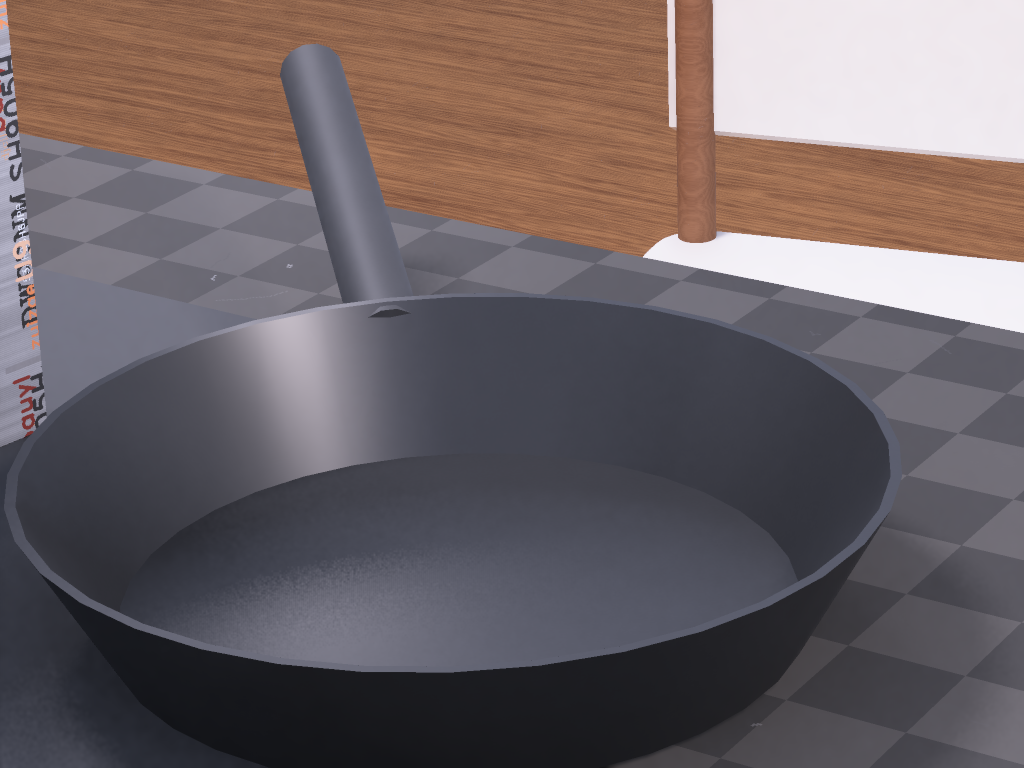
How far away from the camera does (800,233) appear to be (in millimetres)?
3668

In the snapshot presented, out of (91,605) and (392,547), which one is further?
(392,547)

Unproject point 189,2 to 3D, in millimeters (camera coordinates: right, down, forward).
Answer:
(-453, -535, 4579)

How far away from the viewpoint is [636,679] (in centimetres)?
78.6

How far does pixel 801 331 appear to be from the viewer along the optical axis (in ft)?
3.51

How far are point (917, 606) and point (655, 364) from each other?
122 millimetres

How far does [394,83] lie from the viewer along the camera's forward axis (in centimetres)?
421.3

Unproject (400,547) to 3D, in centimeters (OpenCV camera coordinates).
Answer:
(-3.1, 4.6, 92.1)

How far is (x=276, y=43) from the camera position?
14.398ft

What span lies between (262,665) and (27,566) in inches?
6.70

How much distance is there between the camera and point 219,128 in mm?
4071

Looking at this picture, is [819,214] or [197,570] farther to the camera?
[819,214]

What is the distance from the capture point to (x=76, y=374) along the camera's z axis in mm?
1055

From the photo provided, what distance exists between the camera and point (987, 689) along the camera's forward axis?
84.5 centimetres

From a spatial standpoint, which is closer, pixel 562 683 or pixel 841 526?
pixel 562 683

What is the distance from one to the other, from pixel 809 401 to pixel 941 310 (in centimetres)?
133.0

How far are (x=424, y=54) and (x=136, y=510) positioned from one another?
3.43 m
